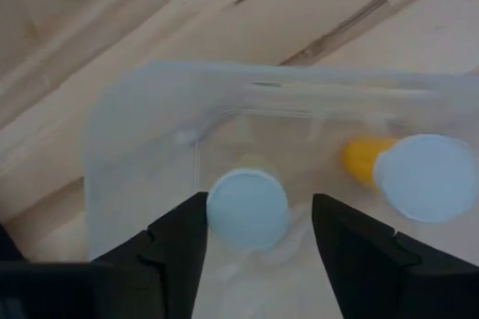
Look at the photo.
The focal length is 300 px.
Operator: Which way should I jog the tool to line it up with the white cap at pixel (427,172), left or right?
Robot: Right, judging by the image.
